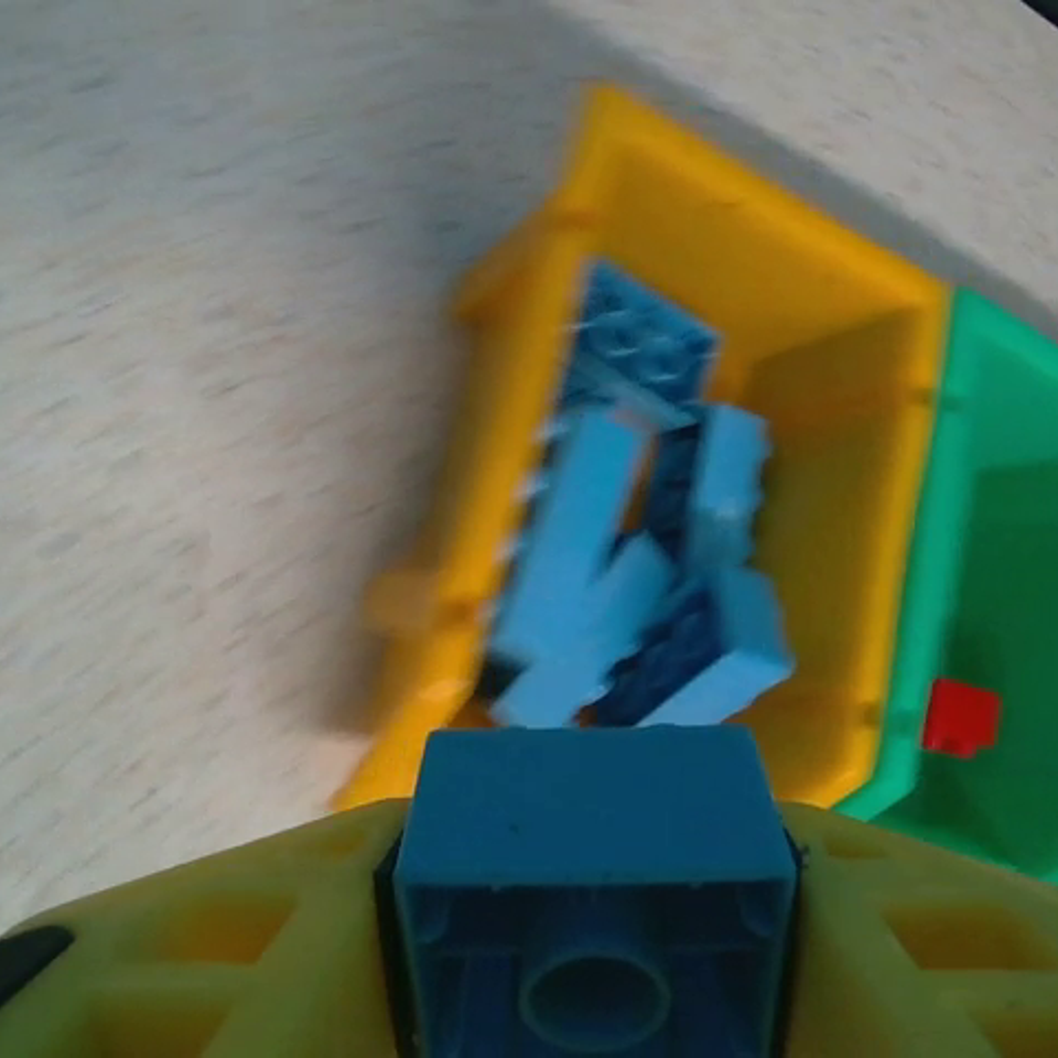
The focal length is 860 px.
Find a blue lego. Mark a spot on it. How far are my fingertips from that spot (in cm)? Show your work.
Where the fingertips would meet: at (591, 842), depth ≈ 9.3 cm
Blue lego: at (596, 904), depth ≈ 7.2 cm
Forward = object depth - fingertip depth = 7.2 - 9.3 = -2.1 cm
Right of the fingertips ≈ 0.0 cm
Down from the fingertips ≈ -0.2 cm
Total distance = √(forward² + right² + down²) = √((-2.1)² + 0.0² + (-0.2)²) = 2.1 cm
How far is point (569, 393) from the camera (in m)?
0.245
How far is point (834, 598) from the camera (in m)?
0.233
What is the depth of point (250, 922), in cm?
7.1
